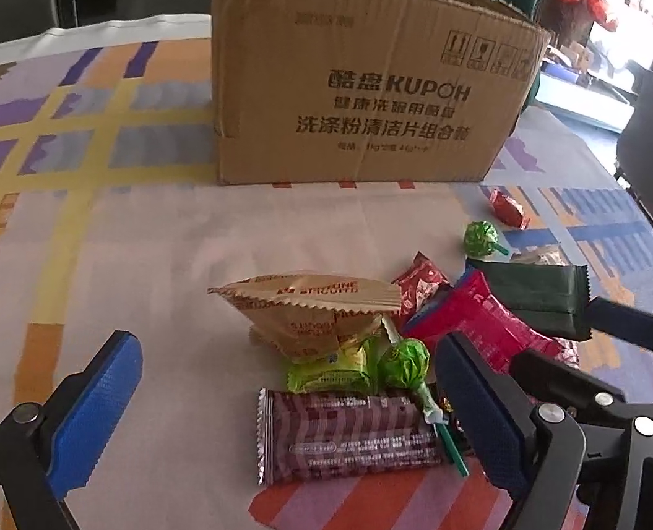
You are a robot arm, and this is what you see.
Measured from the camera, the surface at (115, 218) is 225 millimetres away.
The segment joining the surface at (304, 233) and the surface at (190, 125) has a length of 157 millimetres.
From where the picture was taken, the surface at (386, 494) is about 154 millimetres away.
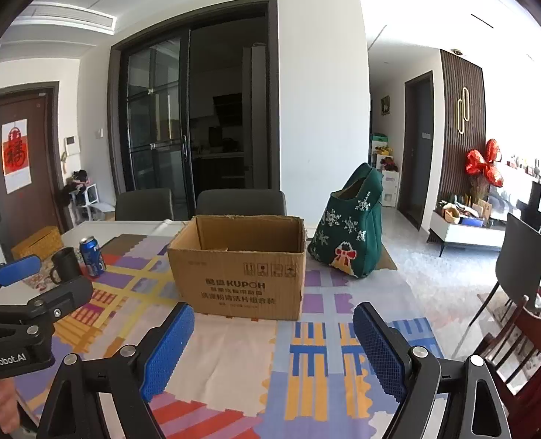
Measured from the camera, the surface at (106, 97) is 1486 millimetres away.
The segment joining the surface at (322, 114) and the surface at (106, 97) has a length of 1924 millimetres.
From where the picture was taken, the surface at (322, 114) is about 1356 millimetres away.
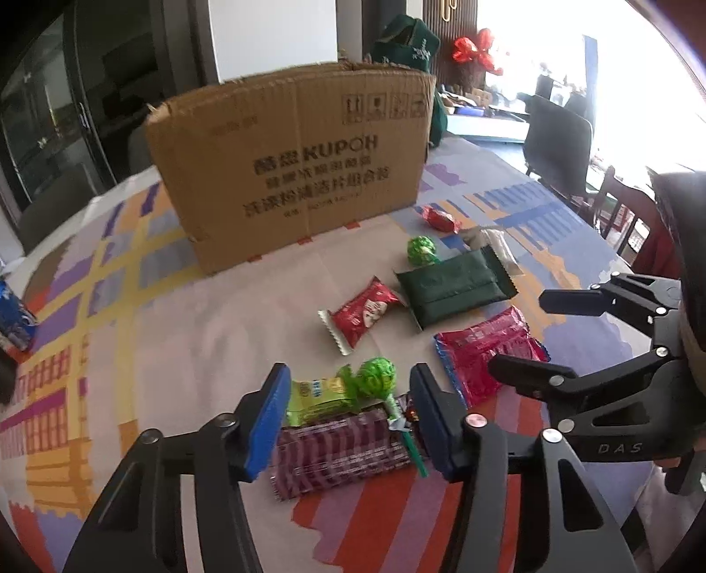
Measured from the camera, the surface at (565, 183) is 962 millimetres away.
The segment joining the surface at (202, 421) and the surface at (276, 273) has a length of 135 millimetres.
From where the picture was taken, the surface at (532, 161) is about 1080 millimetres away.
